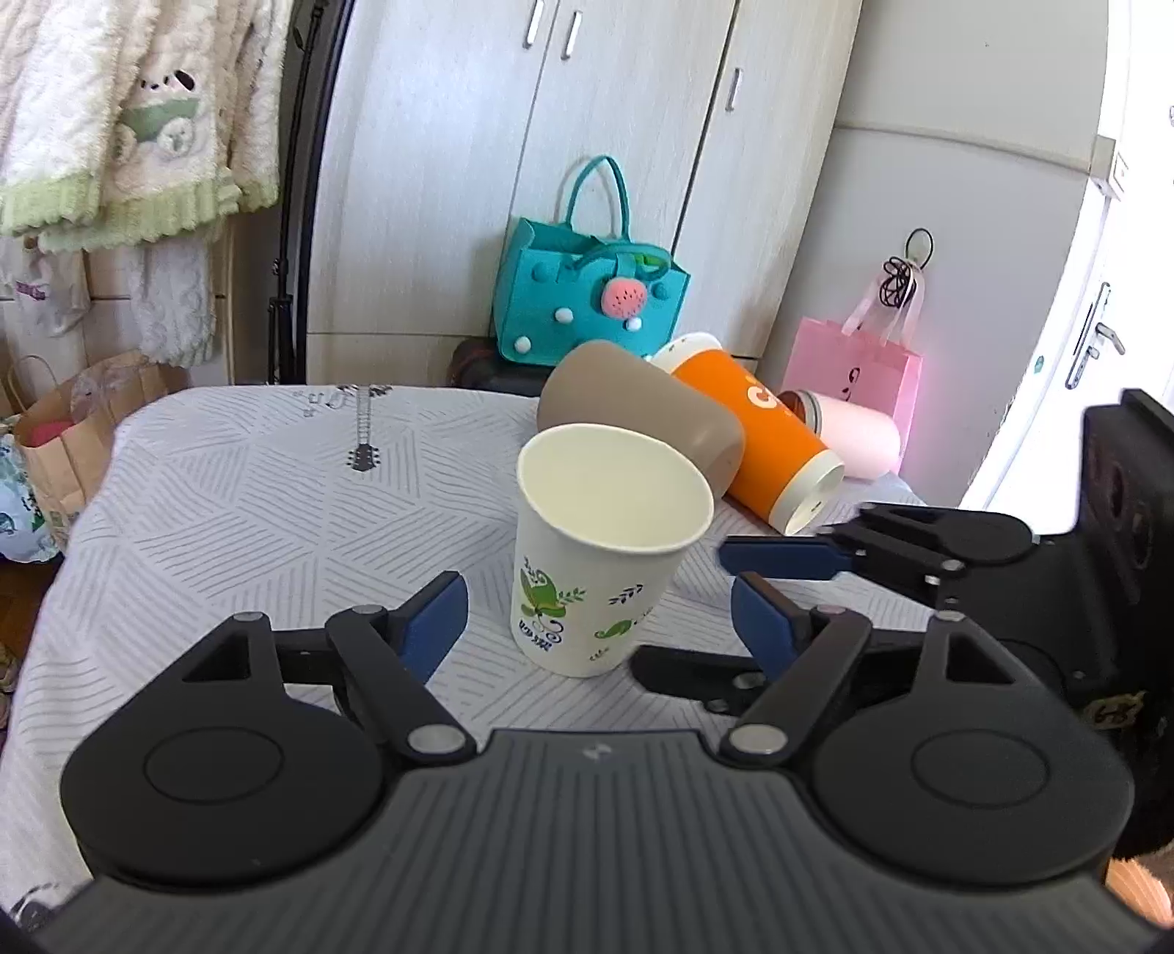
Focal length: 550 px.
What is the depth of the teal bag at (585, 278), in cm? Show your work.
Real size ≈ 26.6 cm
Edge pixels: (497, 335), (642, 243)
Apparent size = √((642 - 497)² + (335 - 243)²) = 172 px
Distance = focal length · real size / apparent size = 550 · 26.6 / 172 = 85.1 cm
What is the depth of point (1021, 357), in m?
0.696
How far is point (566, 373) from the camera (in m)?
0.307
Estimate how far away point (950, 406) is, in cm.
83.8
